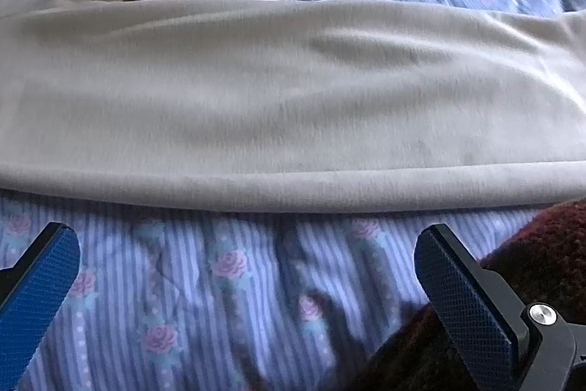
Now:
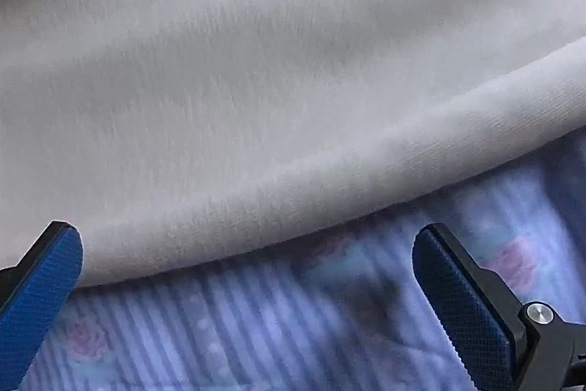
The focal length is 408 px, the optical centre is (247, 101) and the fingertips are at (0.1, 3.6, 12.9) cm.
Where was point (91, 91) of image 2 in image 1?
[73, 111]
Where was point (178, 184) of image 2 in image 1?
[96, 167]
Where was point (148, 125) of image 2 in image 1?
[94, 138]
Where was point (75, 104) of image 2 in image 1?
[62, 113]
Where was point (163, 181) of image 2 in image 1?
[90, 163]
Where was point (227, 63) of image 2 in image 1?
[142, 124]
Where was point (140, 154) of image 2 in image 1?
[84, 148]
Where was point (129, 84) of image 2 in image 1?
[93, 116]
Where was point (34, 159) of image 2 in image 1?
[30, 129]
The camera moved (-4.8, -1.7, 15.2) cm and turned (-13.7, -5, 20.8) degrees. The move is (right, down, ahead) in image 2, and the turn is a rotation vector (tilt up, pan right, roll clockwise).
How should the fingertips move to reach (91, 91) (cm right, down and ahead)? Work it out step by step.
Match in image 1: (73, 111)
Lens distortion: too large to triangulate
Depth ≈ 16.3 cm
Right of the camera ≈ -6.5 cm
Down from the camera ≈ -0.5 cm
Offset = (right, down, depth) − fingertips = (-6.5, -0.5, 16.3) − (0.1, 3.6, 12.9) = (-6.6, -4.1, 3.4) cm
Between the fingers? no
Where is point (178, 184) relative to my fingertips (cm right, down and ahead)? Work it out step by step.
Match in image 1: (96, 167)
Lens distortion: too large to triangulate
Depth ≈ 13.6 cm
Right of the camera = (x − centre x) × depth ÷ focal length = (178 − 247) × 13.6 ÷ 408 = -2.3 cm
Down from the camera = (y − centre y) × depth ÷ focal length = (184 − 101) × 13.6 ÷ 408 = 2.8 cm
Offset = (right, down, depth) − fingertips = (-2.3, 2.8, 13.6) − (0.1, 3.6, 12.9) = (-2.4, -0.8, 0.7) cm
Between the fingers? maybe
